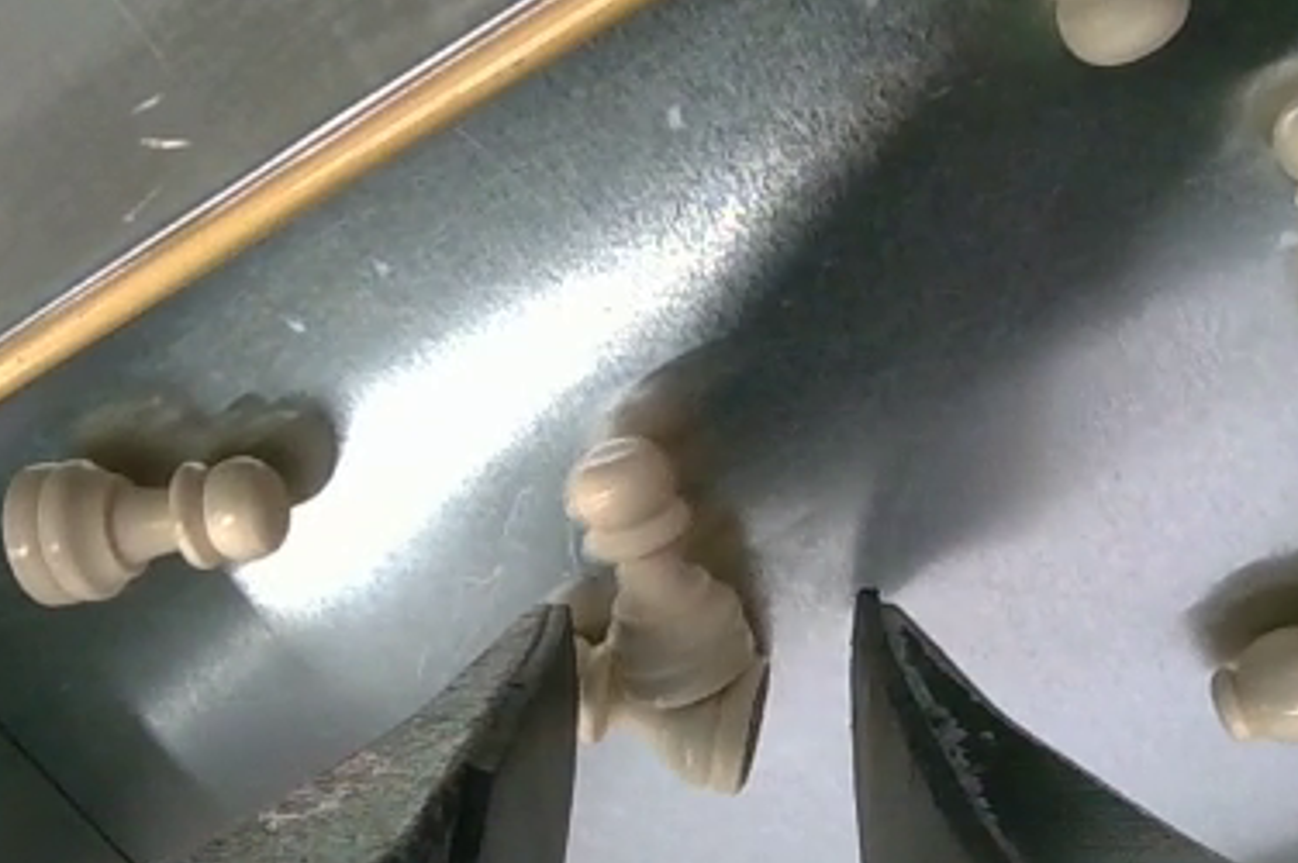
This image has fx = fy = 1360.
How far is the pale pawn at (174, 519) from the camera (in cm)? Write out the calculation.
Actual span ≈ 2.9 cm
Opposite edges: (6, 540), (290, 505)
Span in pixels = √((290 - 6)² + (540 - 505)²) = 286 px
Distance = focal length × actual span / span in pixels = 1360 × 2.9 / 286 = 13.8 cm
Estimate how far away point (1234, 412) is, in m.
0.14
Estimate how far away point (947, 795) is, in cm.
9.2
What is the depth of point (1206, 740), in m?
0.16
